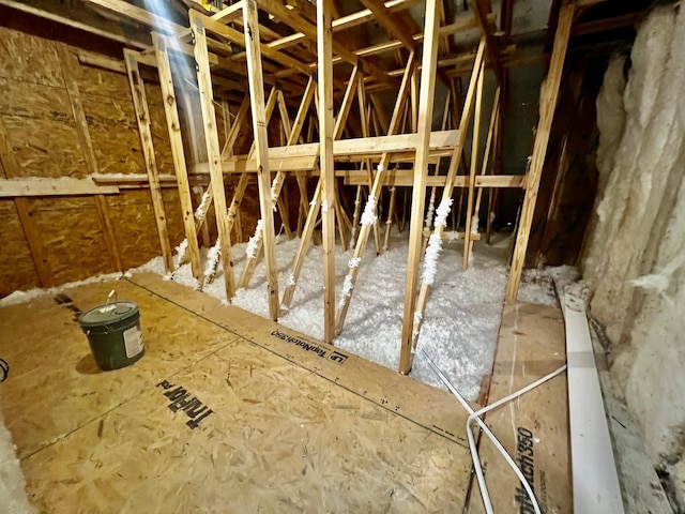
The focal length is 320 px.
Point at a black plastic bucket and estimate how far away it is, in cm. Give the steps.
Location: (113, 334)
Opposite edges: (105, 305), (123, 366)
Span in pixels = √((123 - 105)² + (366 - 305)²) = 64 px
Physical span ≈ 31.4 cm
Depth = focal length · physical span / span in pixels = 320 · 31.4 / 64 = 157.0 cm
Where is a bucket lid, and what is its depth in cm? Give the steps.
Location: (108, 314)
Opposite edges: (78, 321), (137, 306)
Span in pixels = √((137 - 78)² + (321 - 306)²) = 61 px
Physical span ≈ 30.3 cm
Depth = focal length · physical span / span in pixels = 320 · 30.3 / 61 = 159.0 cm
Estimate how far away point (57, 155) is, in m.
2.35
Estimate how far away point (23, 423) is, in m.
1.29
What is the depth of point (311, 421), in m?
1.30
